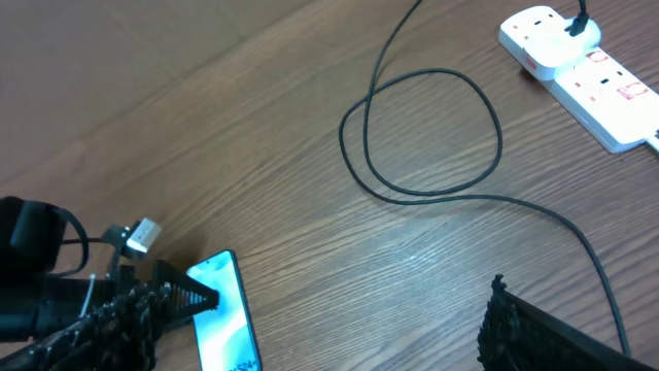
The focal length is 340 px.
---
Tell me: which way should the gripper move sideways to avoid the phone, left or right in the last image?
Right.
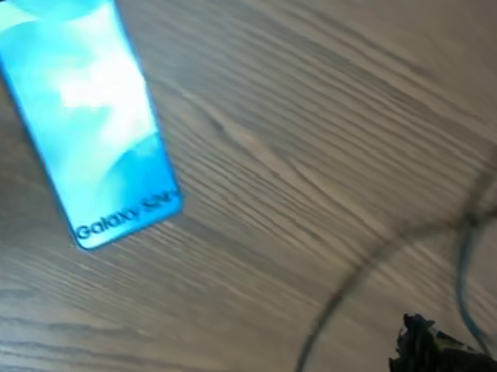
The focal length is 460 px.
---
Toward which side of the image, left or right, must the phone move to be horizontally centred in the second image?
Right.
